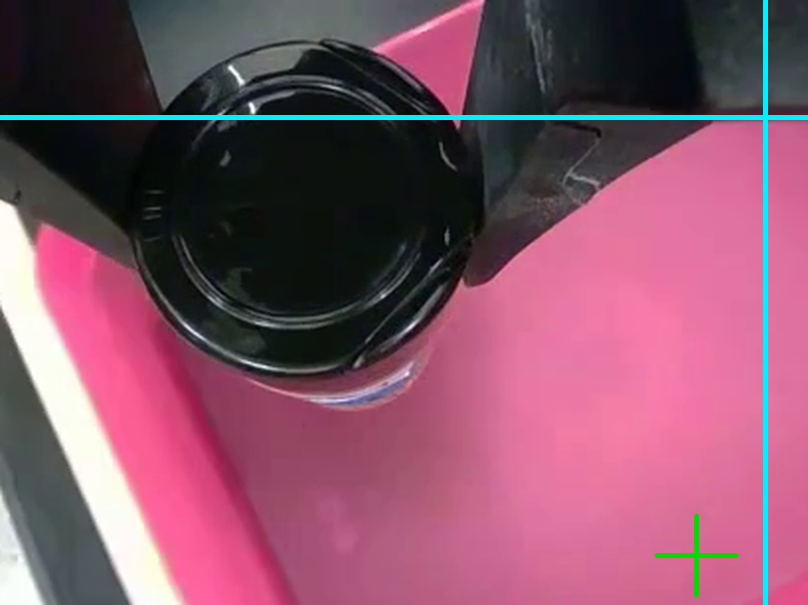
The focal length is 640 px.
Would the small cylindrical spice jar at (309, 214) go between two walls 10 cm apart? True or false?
True.

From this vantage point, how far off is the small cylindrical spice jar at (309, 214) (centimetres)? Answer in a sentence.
I'd estimate 8.6 cm.

